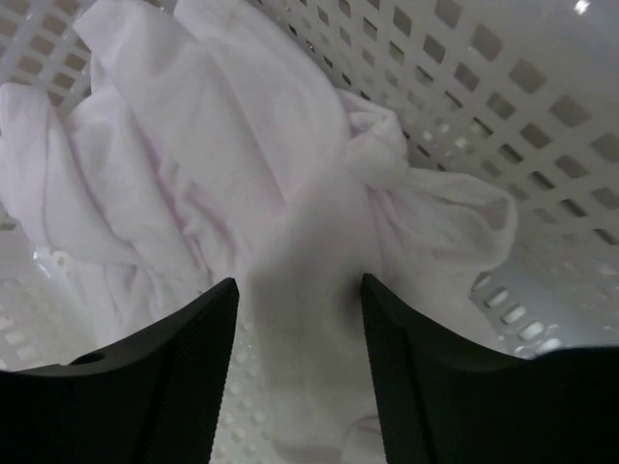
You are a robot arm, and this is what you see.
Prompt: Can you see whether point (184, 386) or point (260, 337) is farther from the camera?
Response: point (260, 337)

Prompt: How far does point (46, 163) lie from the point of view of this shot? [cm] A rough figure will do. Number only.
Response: 16

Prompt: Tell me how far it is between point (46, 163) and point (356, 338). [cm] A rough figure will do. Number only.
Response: 15

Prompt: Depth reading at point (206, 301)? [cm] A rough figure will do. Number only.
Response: 12

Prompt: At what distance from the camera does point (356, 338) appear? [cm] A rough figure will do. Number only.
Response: 15

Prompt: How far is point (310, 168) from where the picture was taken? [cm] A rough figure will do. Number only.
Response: 14

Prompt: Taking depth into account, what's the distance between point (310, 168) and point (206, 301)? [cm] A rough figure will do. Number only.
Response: 6

